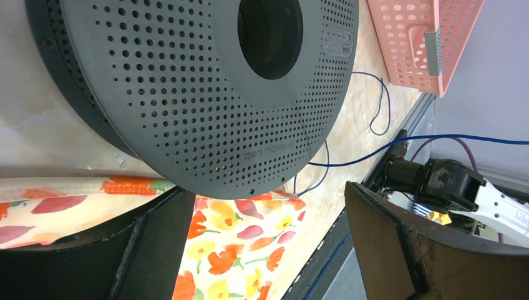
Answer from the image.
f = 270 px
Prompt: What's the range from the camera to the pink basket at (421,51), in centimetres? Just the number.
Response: 35.6

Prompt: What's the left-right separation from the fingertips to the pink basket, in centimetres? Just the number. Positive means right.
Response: 20.3

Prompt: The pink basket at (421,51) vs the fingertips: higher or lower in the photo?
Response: higher

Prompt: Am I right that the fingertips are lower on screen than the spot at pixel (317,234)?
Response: no

